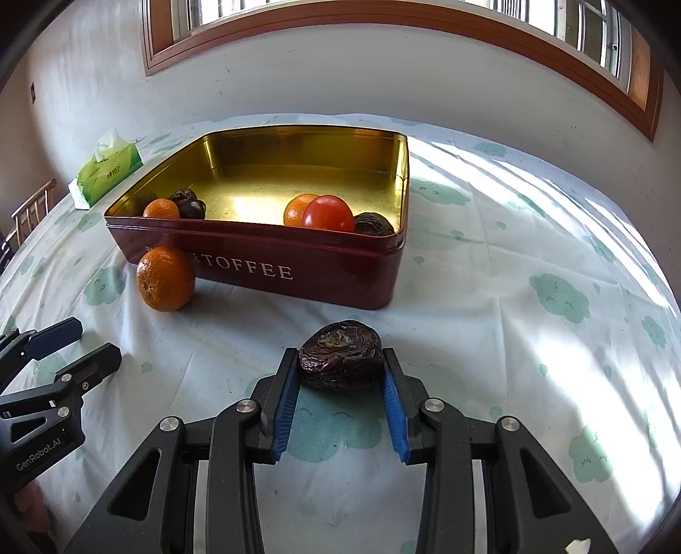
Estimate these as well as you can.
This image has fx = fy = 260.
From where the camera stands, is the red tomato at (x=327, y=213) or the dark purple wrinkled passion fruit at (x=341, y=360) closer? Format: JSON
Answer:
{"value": "dark purple wrinkled passion fruit"}
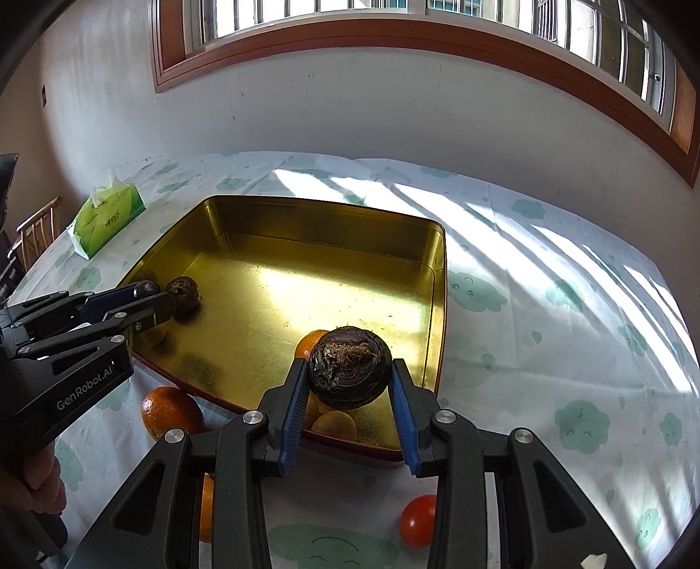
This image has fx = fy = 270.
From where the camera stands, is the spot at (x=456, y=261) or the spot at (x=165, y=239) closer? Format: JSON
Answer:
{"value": "spot at (x=165, y=239)"}
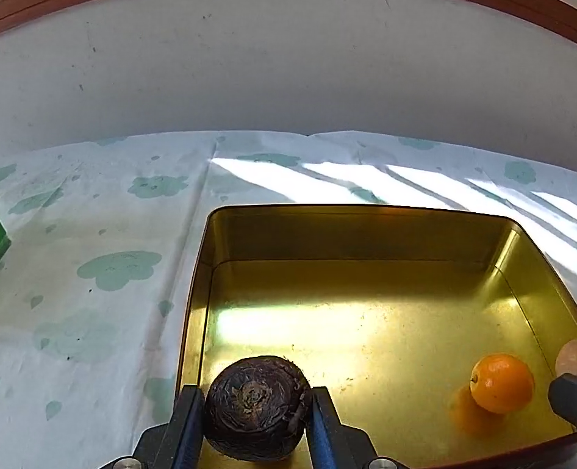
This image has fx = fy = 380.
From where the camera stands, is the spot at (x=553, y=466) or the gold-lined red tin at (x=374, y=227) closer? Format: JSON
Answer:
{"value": "spot at (x=553, y=466)"}
